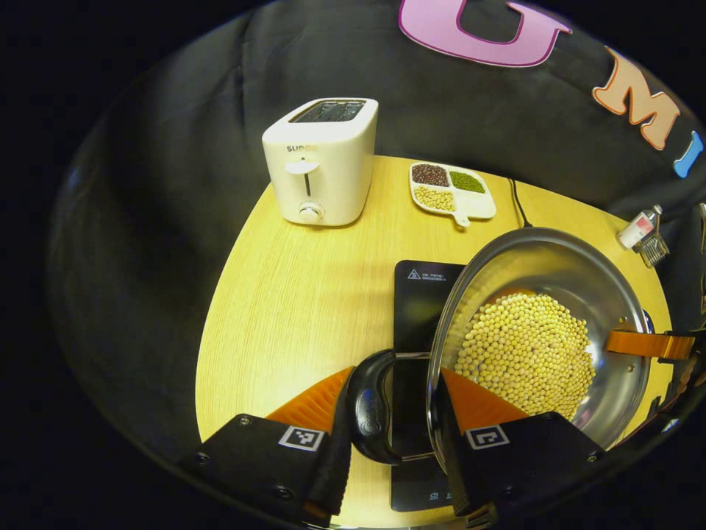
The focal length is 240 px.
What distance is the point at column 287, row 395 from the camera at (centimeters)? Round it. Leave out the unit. 20
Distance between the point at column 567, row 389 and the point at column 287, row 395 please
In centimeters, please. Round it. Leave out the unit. 28
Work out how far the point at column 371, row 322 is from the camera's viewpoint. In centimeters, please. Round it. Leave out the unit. 25
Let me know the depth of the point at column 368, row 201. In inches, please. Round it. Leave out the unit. 14
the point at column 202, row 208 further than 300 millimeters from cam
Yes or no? Yes.
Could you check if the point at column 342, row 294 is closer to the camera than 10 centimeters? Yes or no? No.
